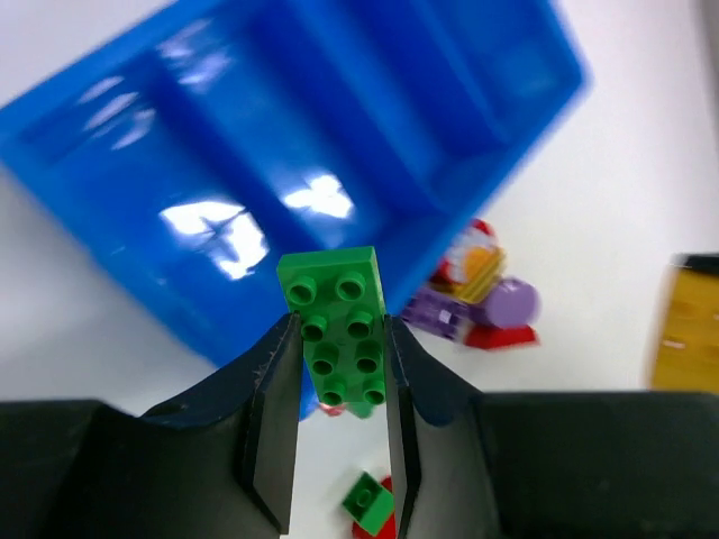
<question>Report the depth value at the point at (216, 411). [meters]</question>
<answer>0.070 m.</answer>
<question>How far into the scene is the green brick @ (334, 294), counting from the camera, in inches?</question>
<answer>5.7 in.</answer>
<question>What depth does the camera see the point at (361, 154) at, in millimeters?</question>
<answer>325 mm.</answer>
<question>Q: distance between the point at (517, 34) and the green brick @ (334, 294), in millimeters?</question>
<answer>317 mm.</answer>
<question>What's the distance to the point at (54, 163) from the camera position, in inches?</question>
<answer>9.6 in.</answer>
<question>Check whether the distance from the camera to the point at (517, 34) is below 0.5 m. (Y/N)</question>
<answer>Y.</answer>
